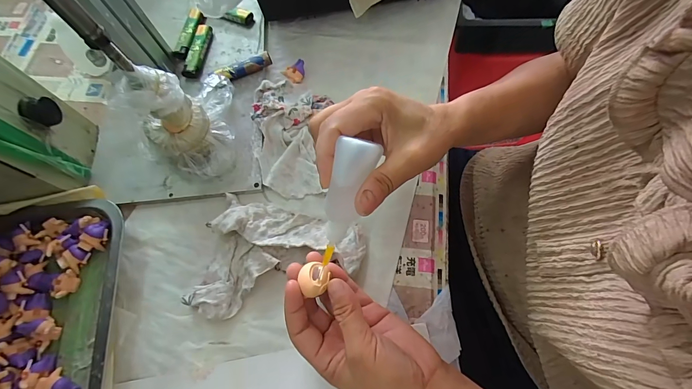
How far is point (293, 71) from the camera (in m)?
0.41
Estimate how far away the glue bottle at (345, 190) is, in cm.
24.5
